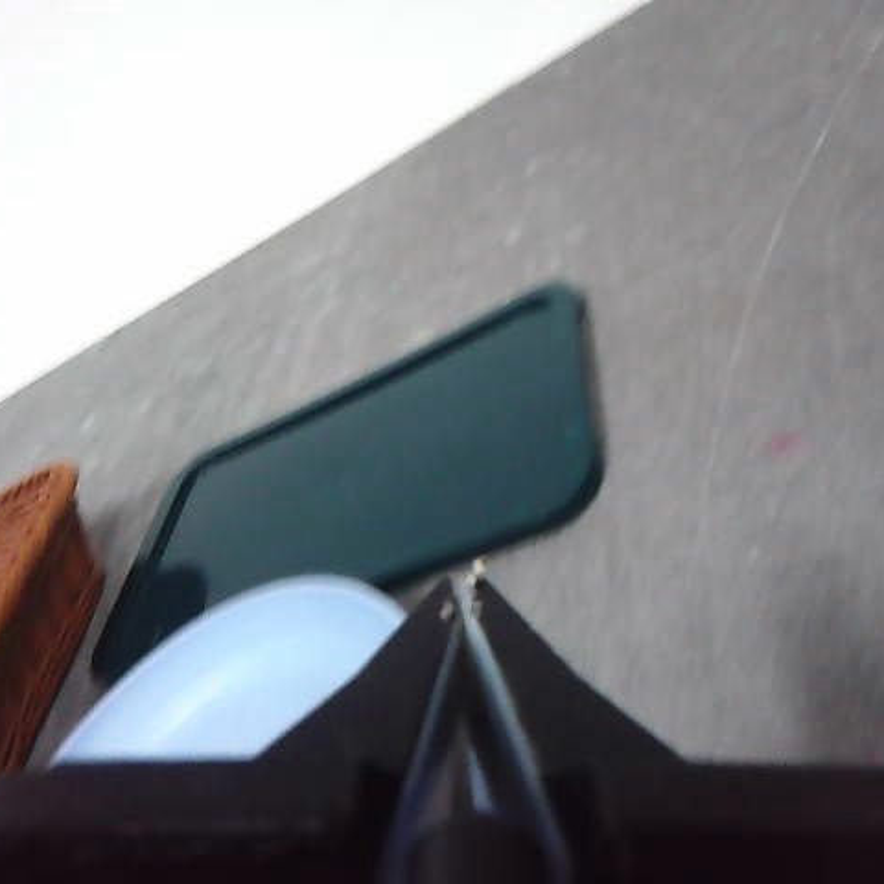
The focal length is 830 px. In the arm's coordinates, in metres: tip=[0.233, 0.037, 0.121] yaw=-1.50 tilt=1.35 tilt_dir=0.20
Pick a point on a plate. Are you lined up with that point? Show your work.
Plate: pixel (227, 682)
Going straight down, the gripper lands: below the picture
Gap right in the picture ≈ -0.160 m
Gap up in the picture ≈ 0.120 m
Picture right, in the arm's axes = (cos(yaw), sin(yaw)) = (cos(-1.50), sin(-1.50)) = (0.071, -0.997)
Picture up, in the arm's axes = (-sin(yaw), cos(yaw)) = (0.997, 0.071)
Move = gap right × picture right + gap up × picture up = -0.160 × (0.071, -0.997) + 0.120 × (0.997, 0.071) = (0.108, 0.168) m
Target = tip + move = (0.233, 0.037) + (0.108, 0.168) = (0.341, 0.205) m
Length of the move = √(0.108² + 0.168²) = 0.200 m
Lined up (within 0.02 m)? 0.200 ≥ 0.02, so no
